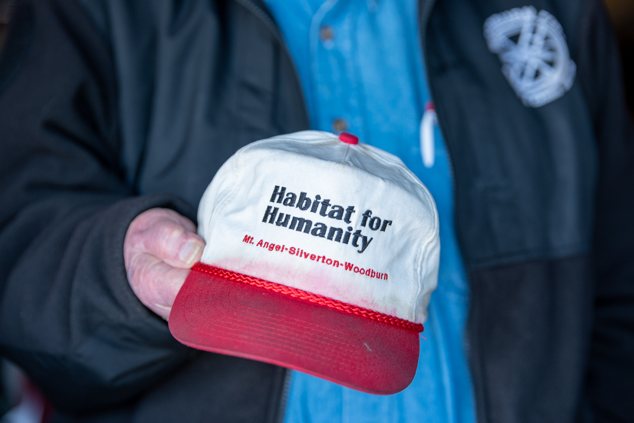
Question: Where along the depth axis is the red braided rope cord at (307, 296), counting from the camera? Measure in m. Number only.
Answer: 0.332

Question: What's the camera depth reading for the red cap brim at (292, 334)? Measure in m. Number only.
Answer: 0.313

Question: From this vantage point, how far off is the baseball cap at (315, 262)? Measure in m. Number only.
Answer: 0.334

